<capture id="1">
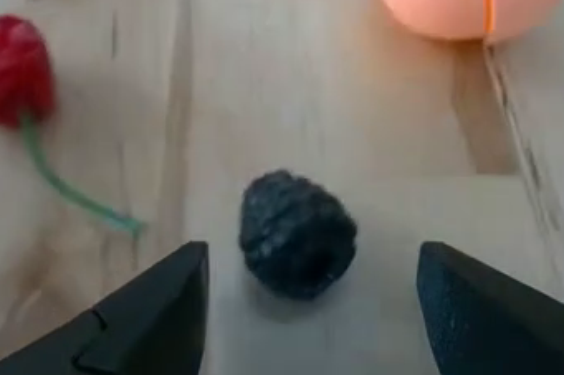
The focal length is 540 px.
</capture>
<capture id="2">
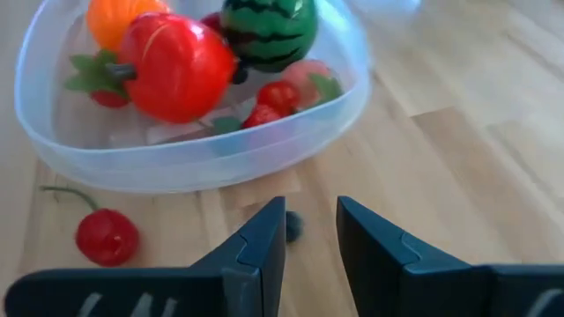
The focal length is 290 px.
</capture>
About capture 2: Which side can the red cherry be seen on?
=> Left
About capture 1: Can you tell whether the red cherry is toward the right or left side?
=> Left
